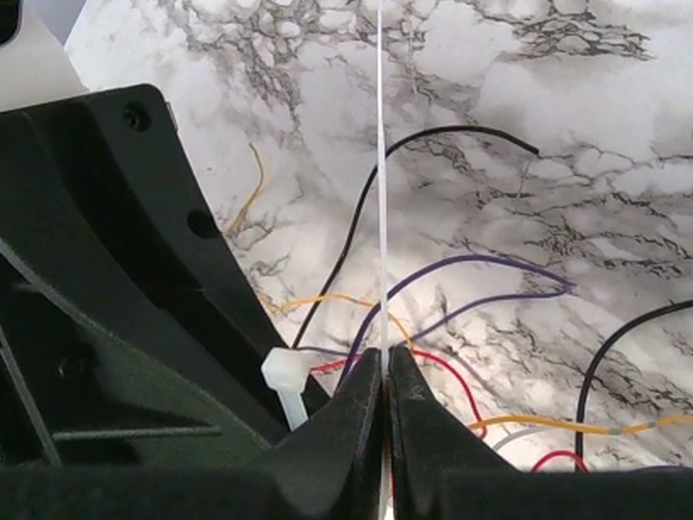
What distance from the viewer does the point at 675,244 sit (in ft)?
0.794

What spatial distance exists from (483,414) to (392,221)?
0.109m

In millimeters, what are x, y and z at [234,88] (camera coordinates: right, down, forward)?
(-74, -114, 453)

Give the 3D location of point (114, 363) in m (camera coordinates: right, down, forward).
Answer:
(-0.051, 0.023, 0.150)

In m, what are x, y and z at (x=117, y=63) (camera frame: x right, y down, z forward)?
(-0.189, -0.163, 0.572)

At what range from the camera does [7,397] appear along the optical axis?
160 millimetres

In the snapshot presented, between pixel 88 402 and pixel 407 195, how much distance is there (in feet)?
0.675

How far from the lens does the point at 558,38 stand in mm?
301

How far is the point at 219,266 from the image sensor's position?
16.9 centimetres

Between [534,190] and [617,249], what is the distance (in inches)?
1.89

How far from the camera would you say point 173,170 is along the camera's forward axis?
177mm

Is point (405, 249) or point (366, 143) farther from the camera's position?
point (366, 143)

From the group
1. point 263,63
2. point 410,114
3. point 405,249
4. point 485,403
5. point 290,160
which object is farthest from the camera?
point 263,63

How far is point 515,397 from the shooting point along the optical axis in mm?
266

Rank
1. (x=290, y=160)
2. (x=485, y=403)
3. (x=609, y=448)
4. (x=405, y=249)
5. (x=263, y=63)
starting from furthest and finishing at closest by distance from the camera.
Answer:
(x=263, y=63) → (x=290, y=160) → (x=405, y=249) → (x=485, y=403) → (x=609, y=448)

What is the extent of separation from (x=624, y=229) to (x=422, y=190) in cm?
10.3

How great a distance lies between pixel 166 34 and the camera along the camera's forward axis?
530mm

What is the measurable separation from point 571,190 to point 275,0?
0.874 feet

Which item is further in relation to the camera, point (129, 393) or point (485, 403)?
point (485, 403)

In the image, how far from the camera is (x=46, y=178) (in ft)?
0.505

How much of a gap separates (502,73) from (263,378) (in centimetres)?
22.1

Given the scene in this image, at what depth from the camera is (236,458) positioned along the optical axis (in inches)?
5.60

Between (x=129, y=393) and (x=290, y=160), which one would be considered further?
(x=290, y=160)
